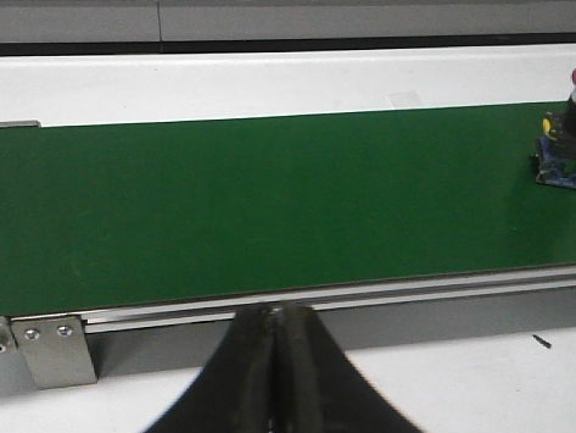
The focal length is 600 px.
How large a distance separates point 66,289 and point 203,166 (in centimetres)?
12.1

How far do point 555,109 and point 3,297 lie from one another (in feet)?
1.32

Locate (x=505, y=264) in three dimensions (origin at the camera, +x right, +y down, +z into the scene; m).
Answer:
(0.127, 0.028, 0.354)

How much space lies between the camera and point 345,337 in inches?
15.64

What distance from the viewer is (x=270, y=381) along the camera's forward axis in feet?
0.30

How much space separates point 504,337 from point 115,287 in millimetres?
257

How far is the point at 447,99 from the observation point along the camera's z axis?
58.8 centimetres

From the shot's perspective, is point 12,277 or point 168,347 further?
point 168,347

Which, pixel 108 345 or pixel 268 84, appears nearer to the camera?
pixel 108 345

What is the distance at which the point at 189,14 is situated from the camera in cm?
58.1

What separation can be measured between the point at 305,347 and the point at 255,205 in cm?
27.9

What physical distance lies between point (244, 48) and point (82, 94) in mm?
172

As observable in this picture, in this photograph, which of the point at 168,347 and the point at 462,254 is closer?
the point at 462,254

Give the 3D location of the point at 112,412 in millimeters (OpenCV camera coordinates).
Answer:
(-102, 113, 348)

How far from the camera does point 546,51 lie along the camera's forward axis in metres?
0.66

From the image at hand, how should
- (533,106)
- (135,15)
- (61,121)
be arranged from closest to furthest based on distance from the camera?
(533,106)
(61,121)
(135,15)

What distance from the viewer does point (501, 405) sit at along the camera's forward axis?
0.37 m

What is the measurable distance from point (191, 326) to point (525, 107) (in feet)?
0.97

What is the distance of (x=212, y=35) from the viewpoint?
0.60 meters

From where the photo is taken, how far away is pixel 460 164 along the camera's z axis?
41.3 cm

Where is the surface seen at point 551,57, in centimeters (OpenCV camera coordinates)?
(28.1, -16.9, 65.3)

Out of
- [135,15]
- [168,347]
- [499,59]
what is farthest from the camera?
[499,59]

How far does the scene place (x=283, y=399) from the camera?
0.325 feet
